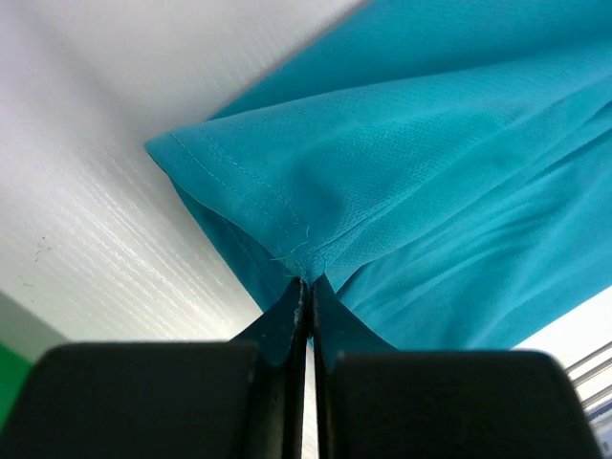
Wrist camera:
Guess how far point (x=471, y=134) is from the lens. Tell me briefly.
About 15.5 cm from the camera.
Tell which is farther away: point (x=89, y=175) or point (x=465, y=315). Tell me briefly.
Point (x=465, y=315) is the more distant one.
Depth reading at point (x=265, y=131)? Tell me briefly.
14.4 cm.
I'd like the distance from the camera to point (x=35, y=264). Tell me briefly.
Looks like 17.1 cm.
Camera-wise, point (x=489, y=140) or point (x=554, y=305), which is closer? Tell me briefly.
Point (x=489, y=140) is closer.
